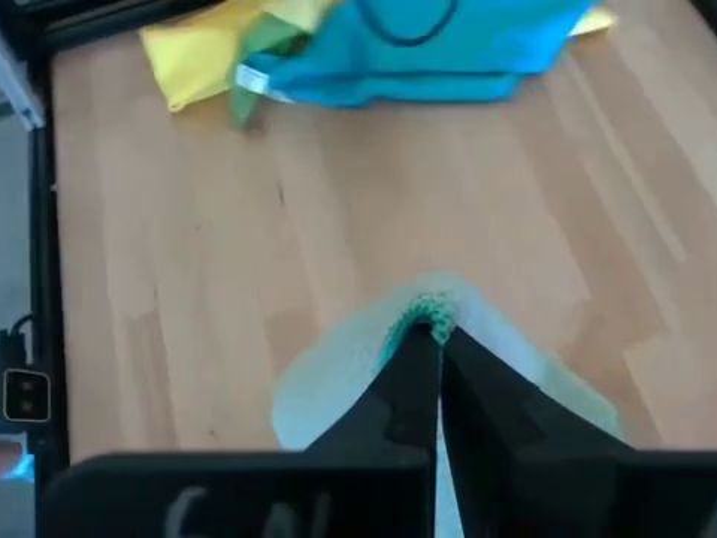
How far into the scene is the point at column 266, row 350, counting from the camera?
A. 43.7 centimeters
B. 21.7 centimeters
A
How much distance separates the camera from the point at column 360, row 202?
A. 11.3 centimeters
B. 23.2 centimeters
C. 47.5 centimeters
C
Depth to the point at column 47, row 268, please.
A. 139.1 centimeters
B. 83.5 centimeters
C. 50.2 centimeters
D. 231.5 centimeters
C
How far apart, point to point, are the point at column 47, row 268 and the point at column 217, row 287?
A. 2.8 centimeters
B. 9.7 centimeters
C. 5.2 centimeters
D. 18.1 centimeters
D
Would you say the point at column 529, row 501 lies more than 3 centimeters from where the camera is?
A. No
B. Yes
B
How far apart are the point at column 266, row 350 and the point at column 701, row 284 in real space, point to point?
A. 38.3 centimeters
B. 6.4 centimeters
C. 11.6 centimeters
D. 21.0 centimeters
A
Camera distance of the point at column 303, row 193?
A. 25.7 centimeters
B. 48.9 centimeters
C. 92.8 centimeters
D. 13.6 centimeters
B
